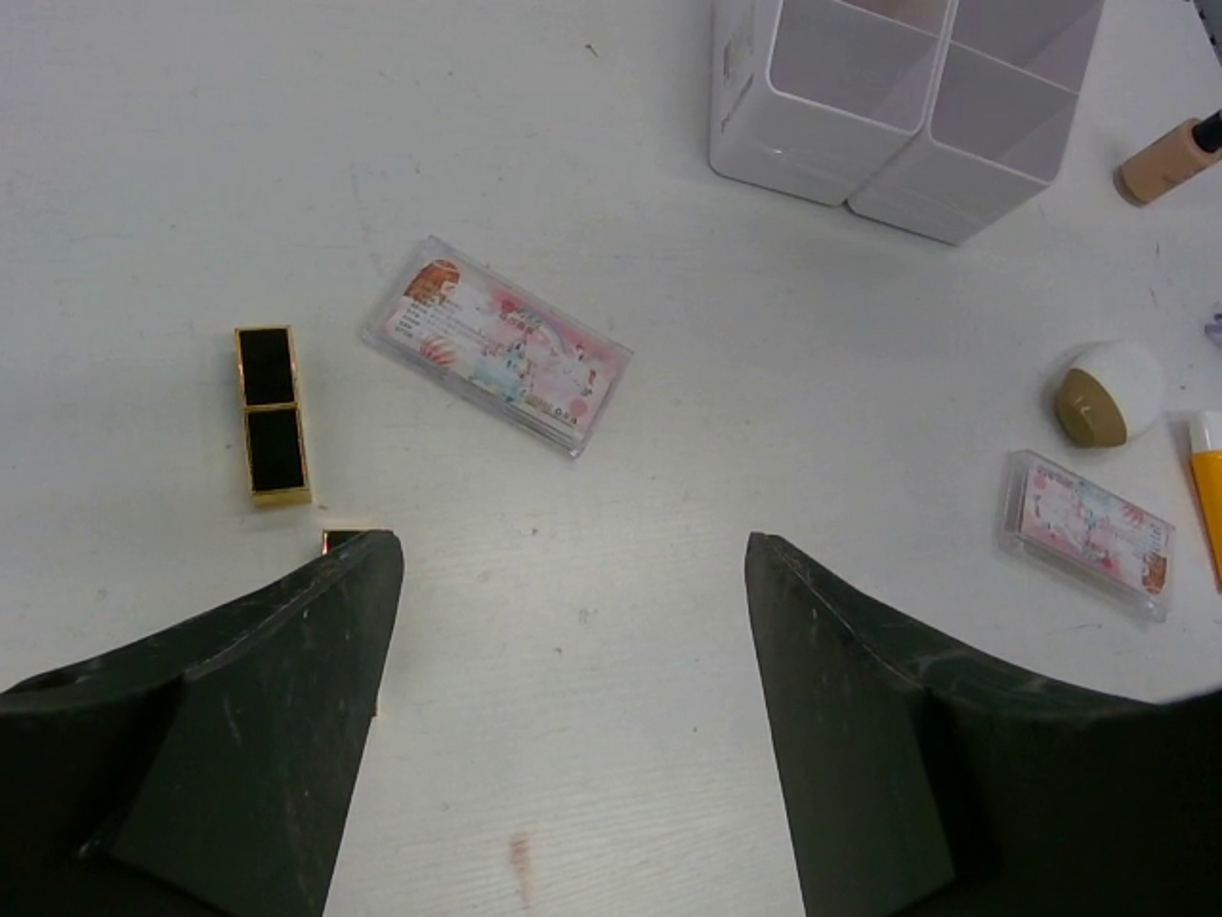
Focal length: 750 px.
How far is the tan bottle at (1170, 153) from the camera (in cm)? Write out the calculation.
Actual span ≈ 3.5 cm
Edges: (1161, 138), (1187, 180)
Span in pixels = √((1187 − 1161)² + (180 − 138)²) = 49 px
Depth = focal length × actual span ÷ span in pixels = 750 × 3.5 ÷ 49 = 53.6 cm
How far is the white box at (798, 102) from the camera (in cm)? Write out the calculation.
Actual span ≈ 11.8 cm
Edges: (713, 102), (930, 102)
Span in pixels = 930 − 713 = 217 px
Depth = focal length × actual span ÷ span in pixels = 750 × 11.8 ÷ 217 = 40.8 cm
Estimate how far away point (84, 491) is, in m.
0.302
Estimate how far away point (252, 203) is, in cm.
35.6
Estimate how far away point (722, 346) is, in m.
0.412
